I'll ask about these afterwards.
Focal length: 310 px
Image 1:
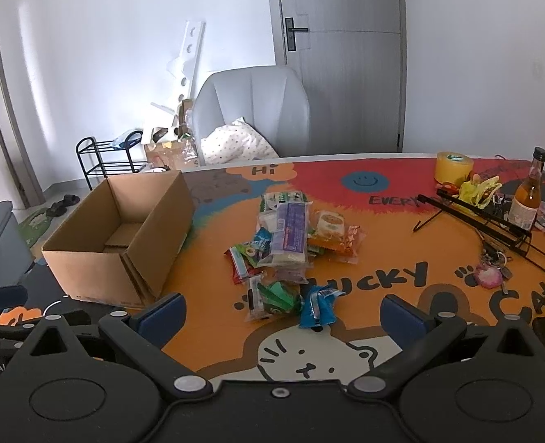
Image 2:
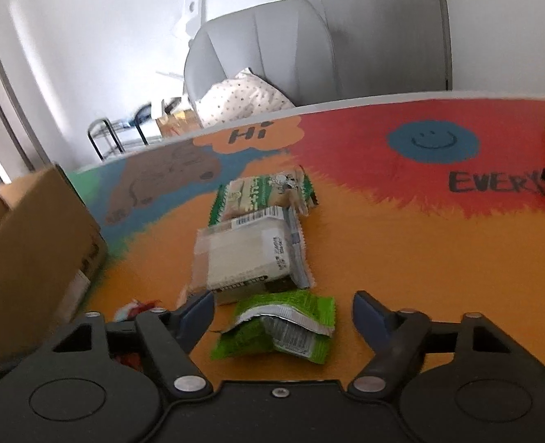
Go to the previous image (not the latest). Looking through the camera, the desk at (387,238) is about 44cm away.
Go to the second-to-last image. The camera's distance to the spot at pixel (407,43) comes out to 162cm.
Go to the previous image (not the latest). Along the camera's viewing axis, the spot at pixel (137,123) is 214cm out.
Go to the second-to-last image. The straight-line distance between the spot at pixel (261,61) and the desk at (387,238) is 182cm.
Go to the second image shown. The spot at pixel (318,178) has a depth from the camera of 27cm.
